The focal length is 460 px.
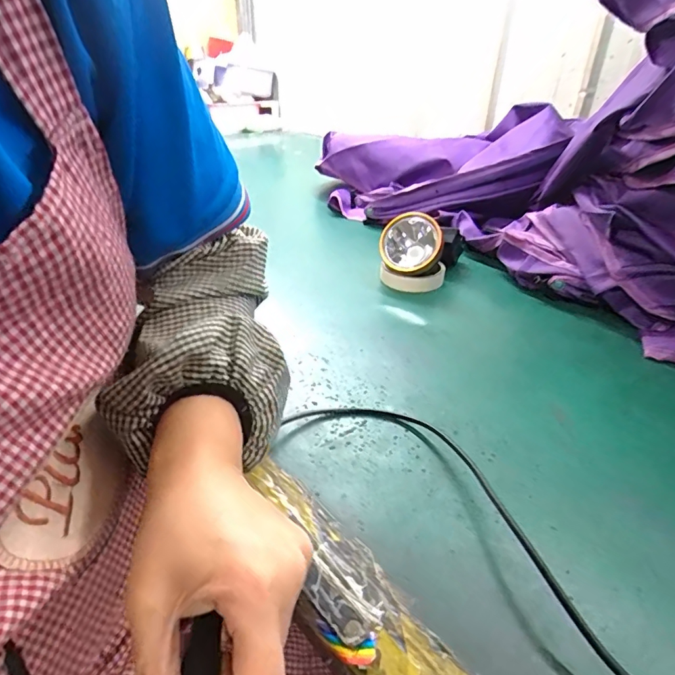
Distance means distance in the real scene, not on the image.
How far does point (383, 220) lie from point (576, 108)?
400 millimetres

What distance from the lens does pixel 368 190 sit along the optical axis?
907mm

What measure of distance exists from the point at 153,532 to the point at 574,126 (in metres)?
0.957

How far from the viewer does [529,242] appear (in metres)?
0.648

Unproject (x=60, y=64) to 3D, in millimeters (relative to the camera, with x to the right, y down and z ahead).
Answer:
(-109, -107, 181)

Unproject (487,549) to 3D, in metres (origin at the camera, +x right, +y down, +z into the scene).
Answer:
(0.095, 0.134, 0.292)

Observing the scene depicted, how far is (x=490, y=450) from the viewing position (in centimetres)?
36.8

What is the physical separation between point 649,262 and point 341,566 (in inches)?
18.62

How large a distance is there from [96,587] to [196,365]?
166mm

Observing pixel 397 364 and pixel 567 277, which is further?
pixel 567 277

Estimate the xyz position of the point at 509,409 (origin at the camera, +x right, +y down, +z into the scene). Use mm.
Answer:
(154, 64, 414)

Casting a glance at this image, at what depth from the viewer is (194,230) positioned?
0.951 feet

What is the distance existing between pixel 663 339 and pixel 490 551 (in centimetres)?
35.8

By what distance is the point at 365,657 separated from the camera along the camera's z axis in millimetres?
237

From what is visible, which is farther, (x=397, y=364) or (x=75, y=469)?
(x=397, y=364)

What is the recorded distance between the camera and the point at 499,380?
1.479 ft

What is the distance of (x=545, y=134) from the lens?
83.9 centimetres

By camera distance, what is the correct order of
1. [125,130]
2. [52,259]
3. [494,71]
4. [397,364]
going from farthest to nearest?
[494,71]
[397,364]
[125,130]
[52,259]

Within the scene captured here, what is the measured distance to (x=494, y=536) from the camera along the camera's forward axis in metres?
0.299

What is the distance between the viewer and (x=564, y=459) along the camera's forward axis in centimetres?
36.2

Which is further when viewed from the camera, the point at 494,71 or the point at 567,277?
the point at 494,71

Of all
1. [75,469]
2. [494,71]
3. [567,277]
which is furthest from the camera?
[494,71]

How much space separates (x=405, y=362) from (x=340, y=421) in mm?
117
